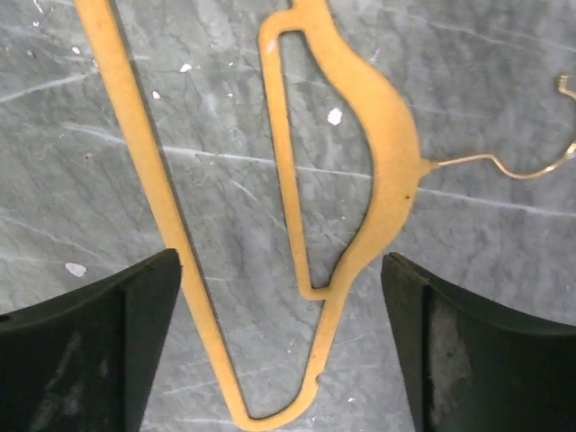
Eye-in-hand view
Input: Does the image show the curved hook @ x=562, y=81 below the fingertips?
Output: no
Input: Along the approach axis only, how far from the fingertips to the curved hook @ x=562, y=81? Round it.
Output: about 7 centimetres
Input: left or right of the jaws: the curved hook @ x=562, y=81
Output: right
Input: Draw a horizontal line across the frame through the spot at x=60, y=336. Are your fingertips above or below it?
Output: above
